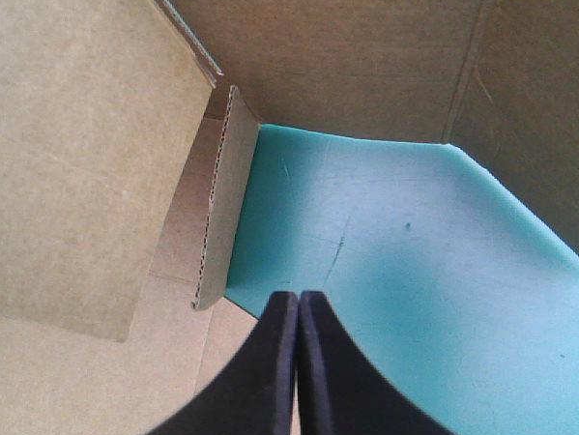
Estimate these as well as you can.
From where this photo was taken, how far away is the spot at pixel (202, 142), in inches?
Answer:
Around 12.5 in.
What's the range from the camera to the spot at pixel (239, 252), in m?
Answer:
Somewhere near 0.299 m.
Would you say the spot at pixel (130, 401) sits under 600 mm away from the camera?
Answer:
Yep.
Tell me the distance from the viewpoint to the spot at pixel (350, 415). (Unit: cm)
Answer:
Close to 7.0 cm.
